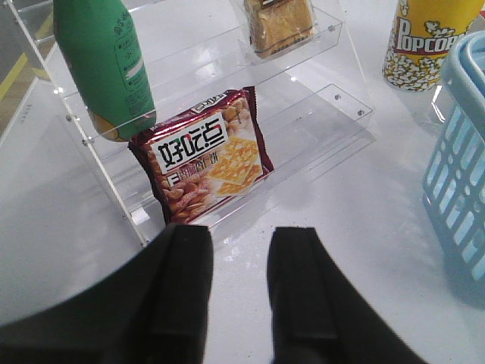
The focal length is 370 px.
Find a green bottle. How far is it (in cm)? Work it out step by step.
Position in the image: (95, 33)
Edge pixels: (72, 74), (141, 57)
Apparent size = √((141 - 72)² + (74 - 57)²) = 71 px
Real size ≈ 6.2 cm
Distance = focal length · real size / apparent size = 370 · 6.2 / 71 = 32.3 cm
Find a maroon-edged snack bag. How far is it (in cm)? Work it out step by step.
Position in the image: (202, 158)
Edge pixels: (151, 184), (259, 129)
Apparent size = √((259 - 151)² + (184 - 129)²) = 121 px
Real size ≈ 13.6 cm
Distance = focal length · real size / apparent size = 370 · 13.6 / 121 = 41.6 cm
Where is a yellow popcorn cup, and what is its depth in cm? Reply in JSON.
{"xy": [428, 26], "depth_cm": 49.5}
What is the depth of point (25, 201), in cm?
46.5
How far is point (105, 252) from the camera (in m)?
0.416
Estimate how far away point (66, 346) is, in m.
0.058
